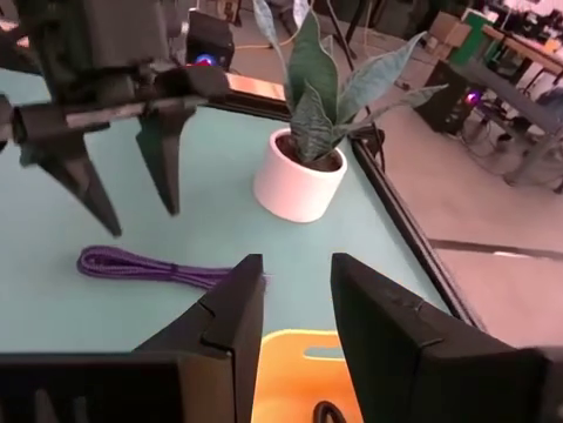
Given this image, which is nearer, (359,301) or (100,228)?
(359,301)

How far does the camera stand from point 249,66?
9.365 ft

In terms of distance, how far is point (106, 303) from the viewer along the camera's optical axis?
300 millimetres

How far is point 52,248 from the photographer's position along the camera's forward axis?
0.320m

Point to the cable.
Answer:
(149, 269)

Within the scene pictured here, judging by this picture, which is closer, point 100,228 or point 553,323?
point 100,228

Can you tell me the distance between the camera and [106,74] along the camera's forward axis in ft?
0.757

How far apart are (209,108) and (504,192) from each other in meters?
2.705

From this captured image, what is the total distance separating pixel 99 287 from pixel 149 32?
0.671 feet

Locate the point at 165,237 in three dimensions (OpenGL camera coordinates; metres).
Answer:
(-0.114, -0.026, -0.371)

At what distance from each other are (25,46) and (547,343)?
204.3 centimetres

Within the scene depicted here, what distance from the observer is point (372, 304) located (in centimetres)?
7.5

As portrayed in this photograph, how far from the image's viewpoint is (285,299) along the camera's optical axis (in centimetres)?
36.1

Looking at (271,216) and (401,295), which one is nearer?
(401,295)

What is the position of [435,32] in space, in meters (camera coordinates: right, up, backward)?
(1.864, 2.165, -4.638)

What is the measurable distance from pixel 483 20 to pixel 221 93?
4.171 metres

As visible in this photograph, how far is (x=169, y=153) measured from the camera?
272 mm

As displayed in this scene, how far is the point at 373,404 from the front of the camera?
7.7 cm
